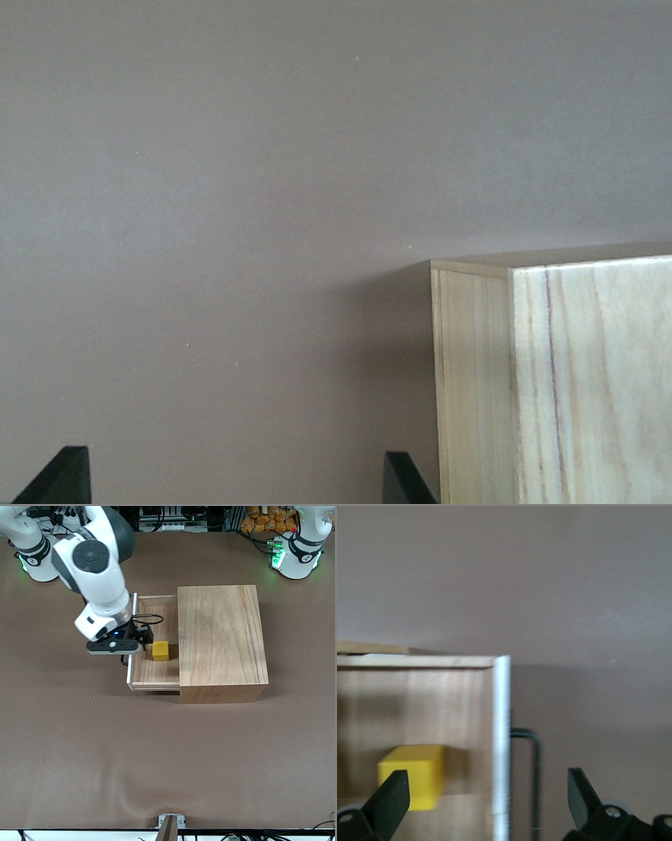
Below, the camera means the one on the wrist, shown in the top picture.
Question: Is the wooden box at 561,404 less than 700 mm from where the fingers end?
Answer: Yes

